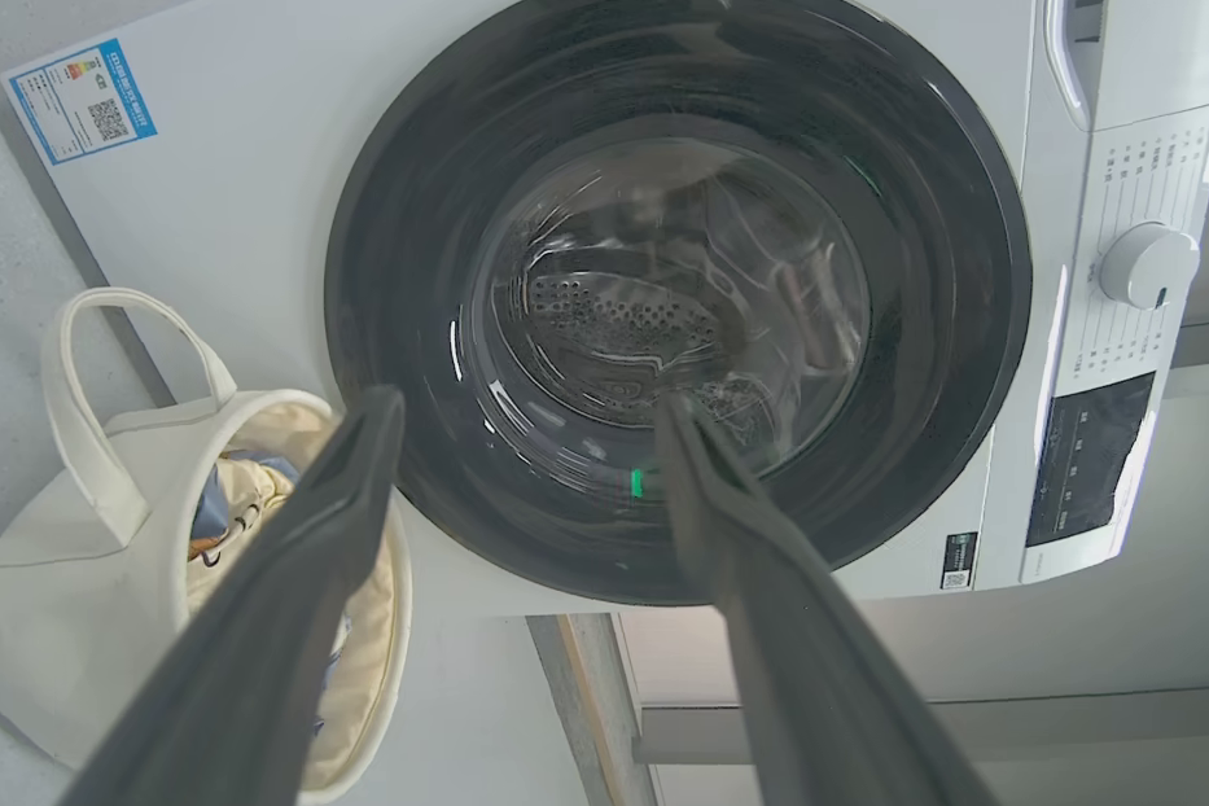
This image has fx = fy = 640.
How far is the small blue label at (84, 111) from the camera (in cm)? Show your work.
Real span ~ 6.9 cm
Edges: (64, 58), (100, 151)
Span in pixels = sqrt((100 - 64)**2 + (151 - 58)**2) = 100 px
Depth = focal length * real span / span in pixels = 640 * 6.9 / 100 = 44.2 cm
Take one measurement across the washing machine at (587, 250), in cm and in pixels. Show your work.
Real span ~ 83.3 cm
Edges: (92, 250), (1197, 250)
Span in pixels = 1197 - 92 = 1105 px
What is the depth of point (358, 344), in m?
0.486
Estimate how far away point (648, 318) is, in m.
0.533
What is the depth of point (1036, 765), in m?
1.787
